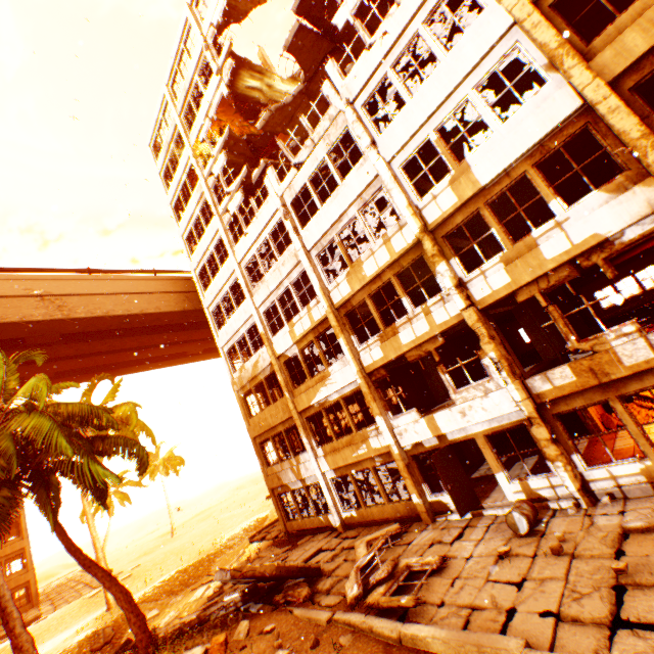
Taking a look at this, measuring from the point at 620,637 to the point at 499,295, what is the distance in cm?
713

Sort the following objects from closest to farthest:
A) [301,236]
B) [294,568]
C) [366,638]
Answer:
[366,638]
[294,568]
[301,236]

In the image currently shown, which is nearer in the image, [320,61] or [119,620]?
[320,61]

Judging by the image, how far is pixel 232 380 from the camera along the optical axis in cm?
2056

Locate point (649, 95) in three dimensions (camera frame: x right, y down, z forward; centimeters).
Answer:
(907, -651, 920)

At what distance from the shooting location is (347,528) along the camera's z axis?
14.9 m

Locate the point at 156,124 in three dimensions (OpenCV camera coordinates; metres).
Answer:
(-12.88, -15.35, 24.75)

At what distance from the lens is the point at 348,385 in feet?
45.6

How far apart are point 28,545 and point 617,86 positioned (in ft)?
170

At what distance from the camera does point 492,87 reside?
10641 mm

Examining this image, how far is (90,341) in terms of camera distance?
75.3ft

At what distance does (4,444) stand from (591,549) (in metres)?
17.6

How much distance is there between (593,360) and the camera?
8.04m

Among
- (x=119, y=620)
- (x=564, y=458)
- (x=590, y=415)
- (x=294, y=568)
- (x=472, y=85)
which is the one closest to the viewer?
(x=564, y=458)

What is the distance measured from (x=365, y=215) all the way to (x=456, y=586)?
13.0 metres

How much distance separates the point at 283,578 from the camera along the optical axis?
12070mm

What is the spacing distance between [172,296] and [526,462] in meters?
23.5

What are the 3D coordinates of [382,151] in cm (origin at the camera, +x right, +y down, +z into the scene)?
(196, -616, 1150)

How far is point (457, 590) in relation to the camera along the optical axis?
7.38 metres

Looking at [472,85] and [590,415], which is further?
[590,415]

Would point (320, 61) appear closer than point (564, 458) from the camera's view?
No

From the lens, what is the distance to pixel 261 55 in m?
22.8

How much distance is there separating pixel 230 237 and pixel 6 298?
12.5m
